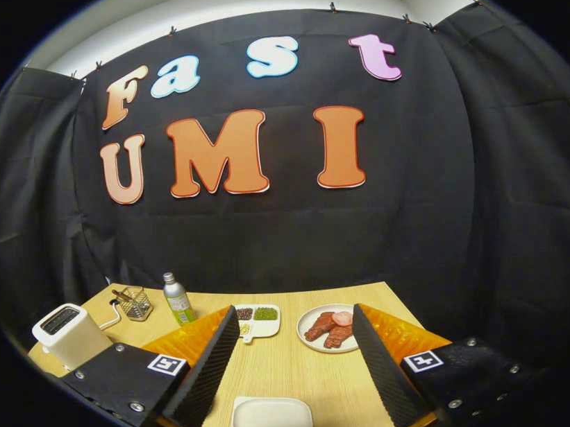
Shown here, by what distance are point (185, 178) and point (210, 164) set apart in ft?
0.355

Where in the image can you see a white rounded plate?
[272, 419]

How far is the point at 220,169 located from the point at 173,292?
1.467 feet

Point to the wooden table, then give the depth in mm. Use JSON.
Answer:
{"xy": [289, 373], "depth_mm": 353}

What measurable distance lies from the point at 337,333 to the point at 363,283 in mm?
344

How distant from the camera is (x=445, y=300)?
2.340 feet

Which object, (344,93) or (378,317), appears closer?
(378,317)

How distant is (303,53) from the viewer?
0.609 m

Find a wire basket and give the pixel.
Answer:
(135, 303)

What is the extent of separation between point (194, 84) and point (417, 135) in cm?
81.9

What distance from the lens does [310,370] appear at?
1.179ft

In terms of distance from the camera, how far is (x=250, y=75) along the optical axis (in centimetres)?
63.6

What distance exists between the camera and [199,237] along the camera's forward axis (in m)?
0.770

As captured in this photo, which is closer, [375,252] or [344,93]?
[344,93]

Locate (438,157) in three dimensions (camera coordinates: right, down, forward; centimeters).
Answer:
(52.8, -22.9, 63.6)

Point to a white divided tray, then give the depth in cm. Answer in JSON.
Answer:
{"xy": [259, 326], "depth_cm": 51.6}

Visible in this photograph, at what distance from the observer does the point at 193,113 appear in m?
0.673

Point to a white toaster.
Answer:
[69,335]

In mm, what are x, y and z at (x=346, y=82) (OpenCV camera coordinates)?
(201, -507, 626)

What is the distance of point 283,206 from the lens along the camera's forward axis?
2.359ft

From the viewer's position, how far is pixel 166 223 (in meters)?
0.777

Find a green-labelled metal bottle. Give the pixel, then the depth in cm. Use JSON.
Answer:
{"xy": [177, 298], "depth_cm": 49.5}

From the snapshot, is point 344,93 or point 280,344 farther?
point 344,93
